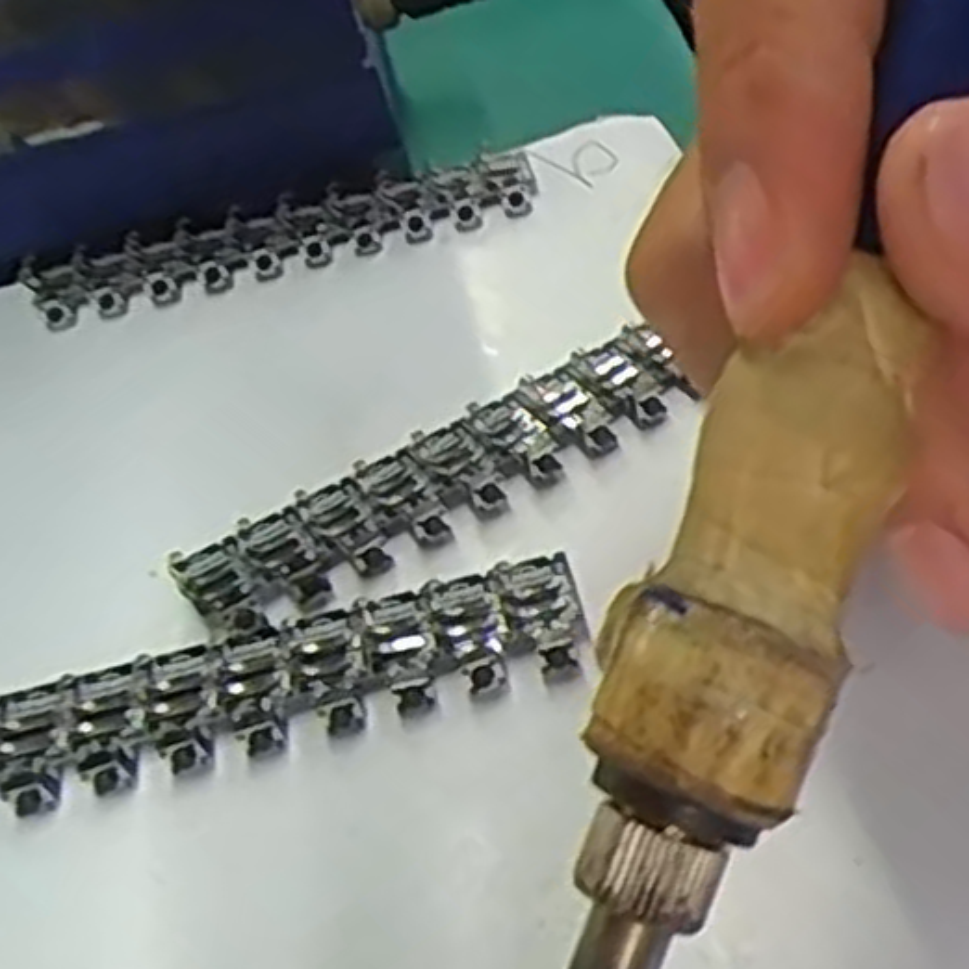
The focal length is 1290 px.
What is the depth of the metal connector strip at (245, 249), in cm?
27.8
